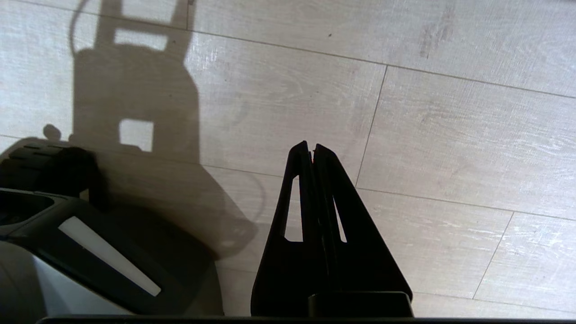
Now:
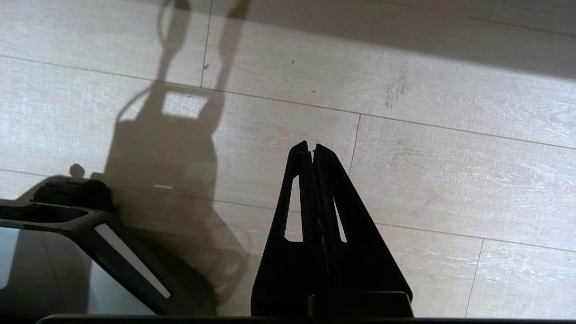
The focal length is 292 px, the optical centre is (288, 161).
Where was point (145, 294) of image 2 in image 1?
[128, 299]
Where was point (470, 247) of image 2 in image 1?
[497, 220]
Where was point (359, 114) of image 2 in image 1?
[385, 65]
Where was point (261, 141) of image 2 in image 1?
[264, 98]
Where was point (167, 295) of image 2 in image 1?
[156, 292]
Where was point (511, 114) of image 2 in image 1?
out of view
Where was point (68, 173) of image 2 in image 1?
[43, 136]
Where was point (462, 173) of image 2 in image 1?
[503, 139]
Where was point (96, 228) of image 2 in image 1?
[61, 226]
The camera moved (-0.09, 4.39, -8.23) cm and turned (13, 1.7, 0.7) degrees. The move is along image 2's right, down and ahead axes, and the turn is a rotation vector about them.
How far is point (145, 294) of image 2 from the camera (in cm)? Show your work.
In image 1: (128, 299)
Lens distortion: small
Without the rotation = (128, 299) rotated by (-13, -1.7, -0.7) degrees = (93, 398)
Disparity in y = 398 - 294 = 104 px
Pixels from centre = 398 - 161 = 237 px
Depth = (focal length * move down - pixels from centre * move ahead) / disparity = (292 * 4.39 - 237 * (-8.23)) / 104 = (1281.88 - (-1950.51)) / 104 = 3232.39 / 104 = 31.1 cm
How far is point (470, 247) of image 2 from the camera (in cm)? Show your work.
In image 1: (497, 220)
Lens distortion: small
Without the rotation = (497, 220) rotated by (-13, -1.7, -0.7) degrees = (500, 289)
Disparity in y = 289 - 247 = 42 px
Pixels from centre = 289 - 161 = 128 px
Depth = (focal length * move down - pixels from centre * move ahead) / disparity = (292 * 4.39 - 128 * (-8.23)) / 42 = (1281.88 - (-1053.44)) / 42 = 2335.32 / 42 = 55.6 cm
